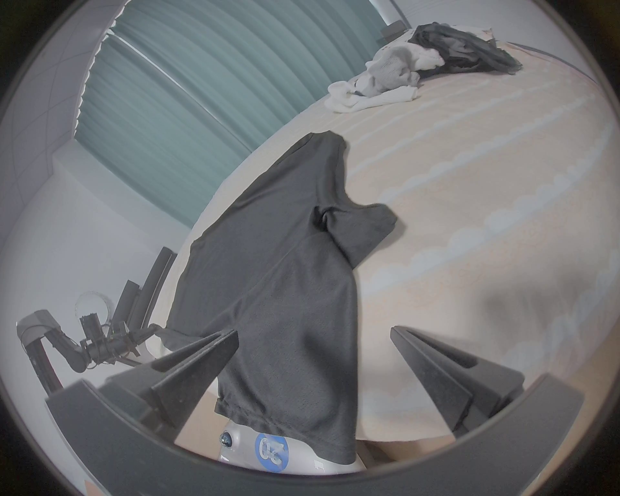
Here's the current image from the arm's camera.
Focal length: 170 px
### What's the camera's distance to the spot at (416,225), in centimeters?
11.5 centimeters

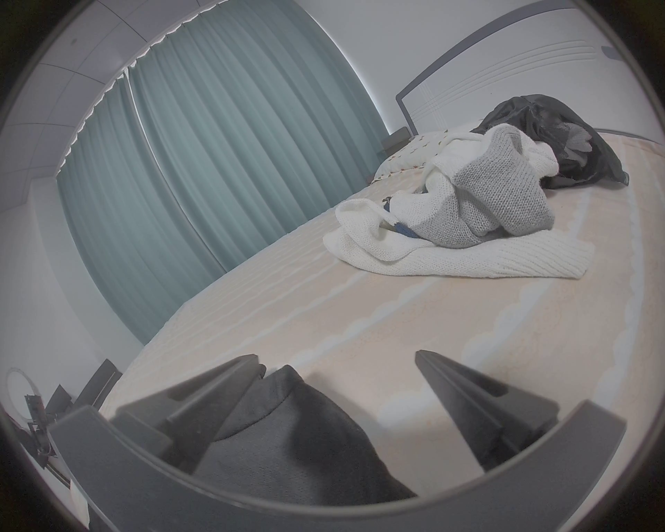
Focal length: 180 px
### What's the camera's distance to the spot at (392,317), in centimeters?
13.9 centimeters

